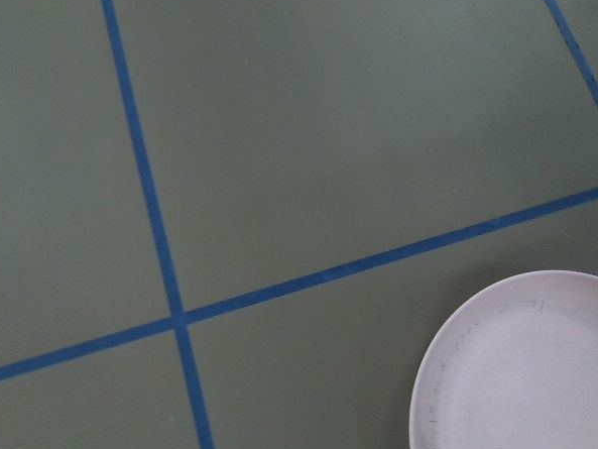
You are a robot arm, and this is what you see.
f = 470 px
Work out how far point [399, 217] is from the camera's viewpoint. In millimetres, please. No need to be exact. It's about 385 mm away.
Looking at this photo, what's the depth of point [519, 182], in millimetres? No need to be exact. It's about 394 mm away.
What depth does the camera see point [459, 270] at, in millimetres? No need to be exact. About 375 mm.
Which is nearer to us in this shot, point [377, 423] or point [307, 81]? It looks like point [377, 423] is nearer.
Is point [291, 182] in excess of 860 mm from the lens? no
I'd like the distance from the camera to point [47, 149]. In millimetres, please. No need to be exact. Approximately 396 mm.
